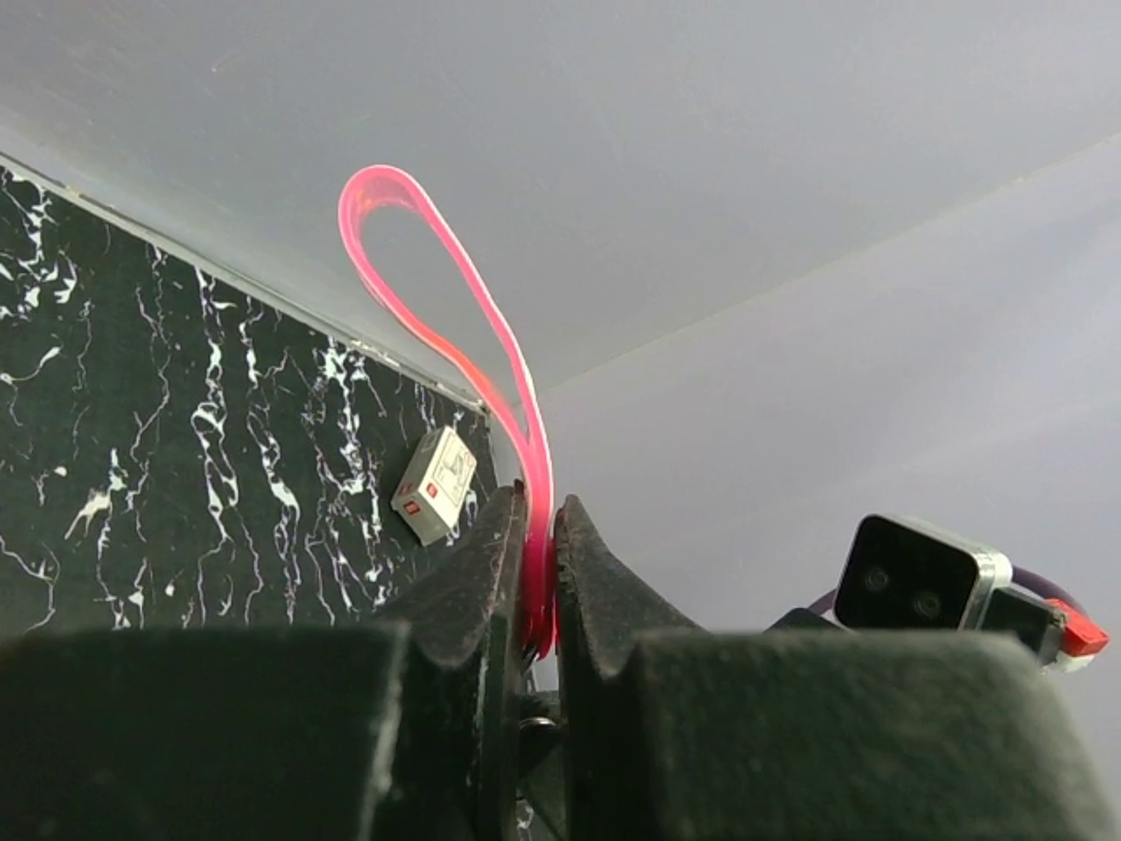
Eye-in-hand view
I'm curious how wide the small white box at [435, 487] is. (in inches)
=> 2.4 inches
